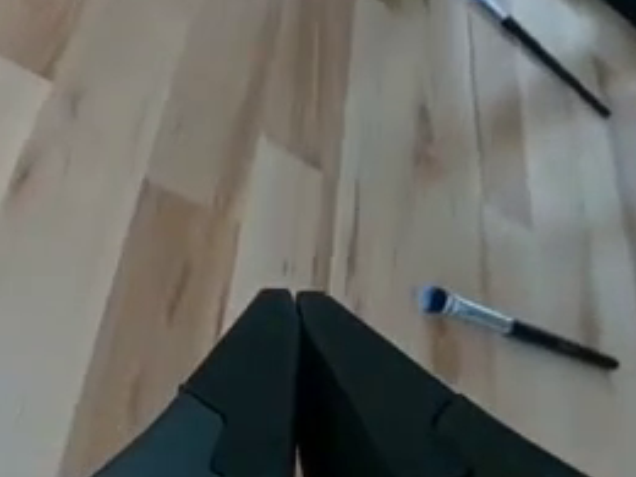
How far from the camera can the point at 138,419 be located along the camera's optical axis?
24.6 cm

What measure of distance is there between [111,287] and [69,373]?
33 mm

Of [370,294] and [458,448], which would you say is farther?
[370,294]

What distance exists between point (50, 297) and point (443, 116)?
0.26 meters

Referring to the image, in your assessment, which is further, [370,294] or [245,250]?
[370,294]

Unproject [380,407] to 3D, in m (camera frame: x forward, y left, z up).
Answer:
(0.074, -0.005, -0.015)

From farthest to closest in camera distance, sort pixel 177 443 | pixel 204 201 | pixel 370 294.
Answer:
1. pixel 370 294
2. pixel 204 201
3. pixel 177 443

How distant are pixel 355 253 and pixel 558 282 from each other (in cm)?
14.6

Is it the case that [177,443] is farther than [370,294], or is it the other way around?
[370,294]

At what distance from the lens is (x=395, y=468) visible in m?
0.07

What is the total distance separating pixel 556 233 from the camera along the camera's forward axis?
0.46 m

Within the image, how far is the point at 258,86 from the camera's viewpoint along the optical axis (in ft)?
1.15

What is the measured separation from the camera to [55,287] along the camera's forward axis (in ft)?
0.81

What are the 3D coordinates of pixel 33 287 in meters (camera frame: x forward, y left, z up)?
(0.240, 0.089, -0.015)

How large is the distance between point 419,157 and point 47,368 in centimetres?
23.2

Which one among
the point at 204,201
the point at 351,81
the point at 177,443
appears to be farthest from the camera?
the point at 351,81

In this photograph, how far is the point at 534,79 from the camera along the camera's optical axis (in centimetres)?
53.1

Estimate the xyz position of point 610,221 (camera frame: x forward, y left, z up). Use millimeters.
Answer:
(506, -177, 11)

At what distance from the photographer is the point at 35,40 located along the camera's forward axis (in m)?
0.28

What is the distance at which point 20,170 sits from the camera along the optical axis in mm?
254

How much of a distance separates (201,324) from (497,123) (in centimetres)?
26.3

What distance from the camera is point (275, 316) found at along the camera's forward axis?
0.10 meters
